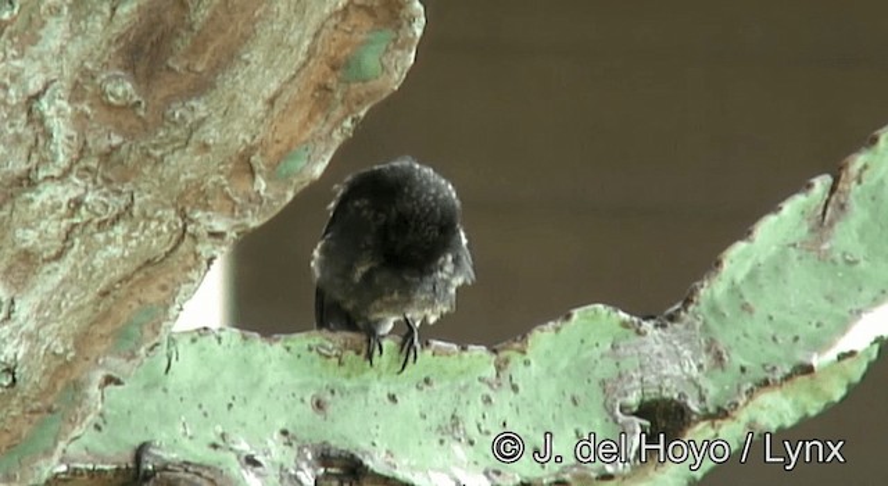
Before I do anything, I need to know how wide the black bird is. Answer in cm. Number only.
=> 7
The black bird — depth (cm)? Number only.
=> 122
